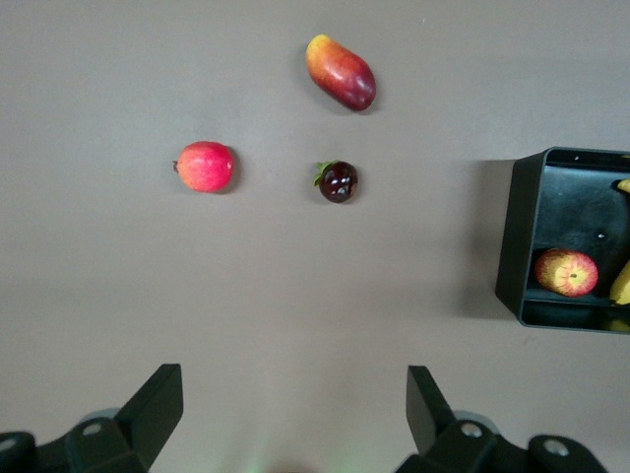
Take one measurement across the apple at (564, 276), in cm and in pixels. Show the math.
True size ≈ 6.6 cm
Opposite edges: (559, 293), (573, 250)
Apparent size = √((573 - 559)² + (293 - 250)²) = 45 px
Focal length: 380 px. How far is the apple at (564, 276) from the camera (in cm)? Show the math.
Depth = focal length × true size / apparent size = 380 × 6.6 / 45 = 55.7 cm
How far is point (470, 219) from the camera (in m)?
0.600
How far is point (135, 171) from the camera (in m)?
0.609
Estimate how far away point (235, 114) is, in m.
0.588
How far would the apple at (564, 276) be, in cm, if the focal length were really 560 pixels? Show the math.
Depth = focal length × true size / apparent size = 560 × 6.6 / 45 = 82.1 cm
